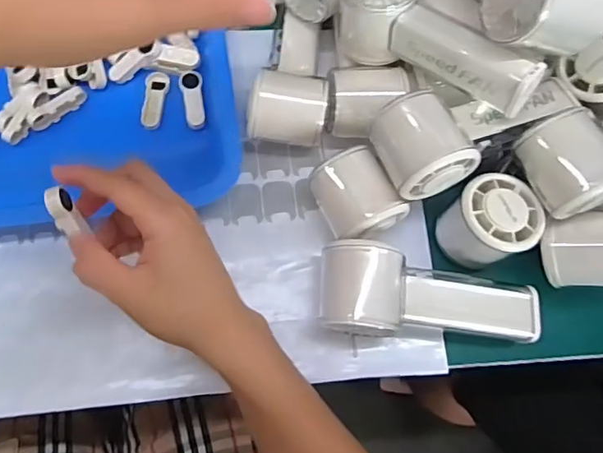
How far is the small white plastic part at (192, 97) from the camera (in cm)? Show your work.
Edges: (189, 72), (195, 129)
Real size ~ 4.8 cm
Size in the image = sqrt((195 - 189)**2 + (129 - 72)**2) = 57 px
Focal length ~ 530 px
Distance = focal length * real size / size in the image = 530 * 4.8 / 57 = 44.6 cm
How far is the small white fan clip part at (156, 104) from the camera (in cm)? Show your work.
Edges: (158, 72), (151, 129)
Real size ~ 4.8 cm
Size in the image = sqrt((158 - 151)**2 + (129 - 72)**2) = 57 px
Distance = focal length * real size / size in the image = 530 * 4.8 / 57 = 44.6 cm
